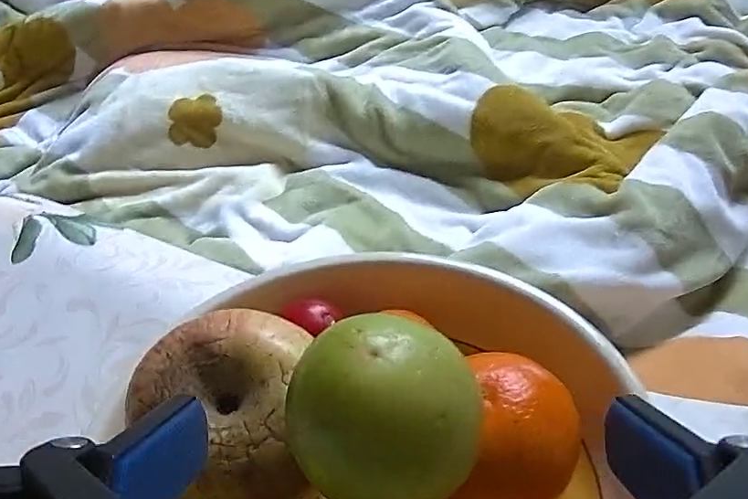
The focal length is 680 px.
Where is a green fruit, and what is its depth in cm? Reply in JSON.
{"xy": [384, 404], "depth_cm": 15.7}
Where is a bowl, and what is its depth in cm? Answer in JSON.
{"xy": [480, 309], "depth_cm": 25.3}
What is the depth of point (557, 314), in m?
0.239
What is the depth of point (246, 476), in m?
0.180
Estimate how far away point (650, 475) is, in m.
0.109
